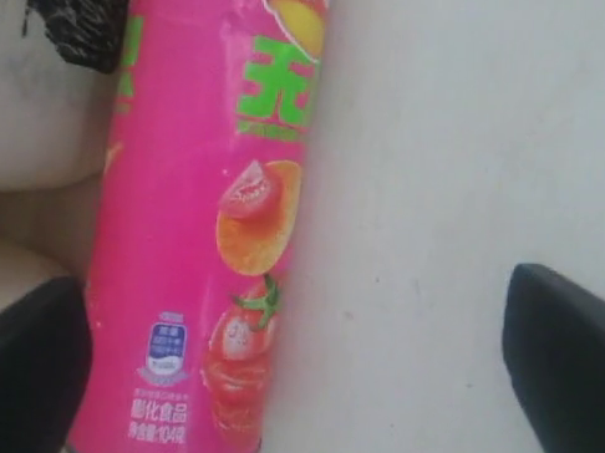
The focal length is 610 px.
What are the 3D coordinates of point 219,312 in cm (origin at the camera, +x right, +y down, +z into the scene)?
(-2.3, 2.4, 17.3)

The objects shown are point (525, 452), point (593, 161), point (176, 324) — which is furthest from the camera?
point (593, 161)

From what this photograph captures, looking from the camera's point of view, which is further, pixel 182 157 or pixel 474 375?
pixel 474 375

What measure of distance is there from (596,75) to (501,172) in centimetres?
4.2

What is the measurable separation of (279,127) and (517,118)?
0.273 feet

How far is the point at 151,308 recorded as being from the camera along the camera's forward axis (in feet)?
0.560

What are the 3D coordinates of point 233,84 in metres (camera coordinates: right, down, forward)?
(-0.020, -0.040, 0.172)

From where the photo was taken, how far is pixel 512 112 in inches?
8.15

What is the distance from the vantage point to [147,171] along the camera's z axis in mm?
173

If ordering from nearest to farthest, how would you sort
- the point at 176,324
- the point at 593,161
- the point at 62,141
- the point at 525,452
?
the point at 525,452
the point at 176,324
the point at 593,161
the point at 62,141

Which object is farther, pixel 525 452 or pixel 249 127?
pixel 249 127

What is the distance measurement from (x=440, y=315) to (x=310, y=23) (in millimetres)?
106

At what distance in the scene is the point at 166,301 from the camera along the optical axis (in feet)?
0.560

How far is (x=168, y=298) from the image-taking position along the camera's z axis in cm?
17.1

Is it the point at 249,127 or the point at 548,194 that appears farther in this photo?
the point at 548,194

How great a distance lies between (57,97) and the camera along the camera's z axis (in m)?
0.204

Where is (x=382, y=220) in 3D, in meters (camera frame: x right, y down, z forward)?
(0.029, -0.002, 0.220)

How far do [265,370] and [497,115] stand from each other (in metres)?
0.114

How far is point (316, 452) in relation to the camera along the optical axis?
0.737 feet

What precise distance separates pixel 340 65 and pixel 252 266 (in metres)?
0.092

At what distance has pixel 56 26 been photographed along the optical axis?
190mm

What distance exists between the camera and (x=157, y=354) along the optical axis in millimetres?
170

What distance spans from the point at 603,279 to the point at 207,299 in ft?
0.404
